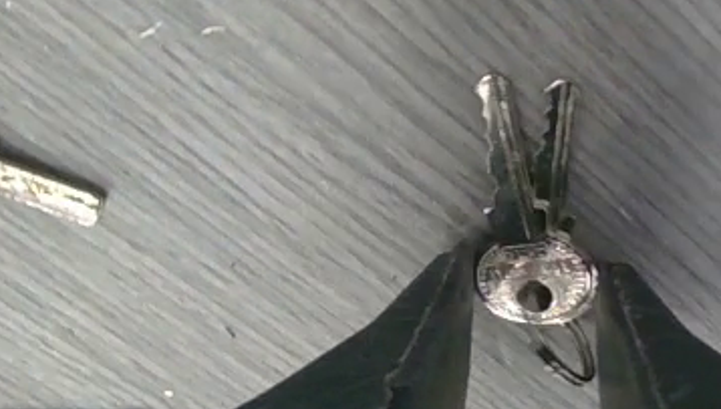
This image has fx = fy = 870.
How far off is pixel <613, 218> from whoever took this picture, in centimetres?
Around 14.0 cm
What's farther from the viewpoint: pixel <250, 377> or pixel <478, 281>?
Pixel <250, 377>
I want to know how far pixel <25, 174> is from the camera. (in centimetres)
Around 15.6 cm
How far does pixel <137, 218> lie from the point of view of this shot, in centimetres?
Around 16.0 cm
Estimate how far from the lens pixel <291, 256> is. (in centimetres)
Around 15.7 cm
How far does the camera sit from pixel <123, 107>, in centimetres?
Around 14.9 cm
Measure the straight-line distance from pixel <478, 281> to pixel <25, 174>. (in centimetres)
Around 7.6 cm
